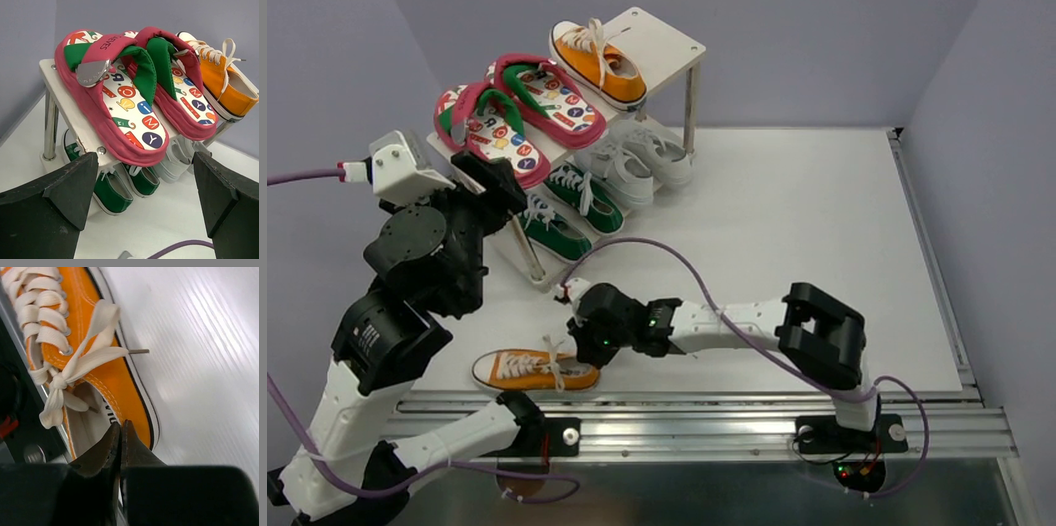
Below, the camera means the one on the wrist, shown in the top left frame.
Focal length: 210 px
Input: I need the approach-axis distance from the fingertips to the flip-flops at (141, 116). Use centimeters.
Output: Approx. 10.7 cm.
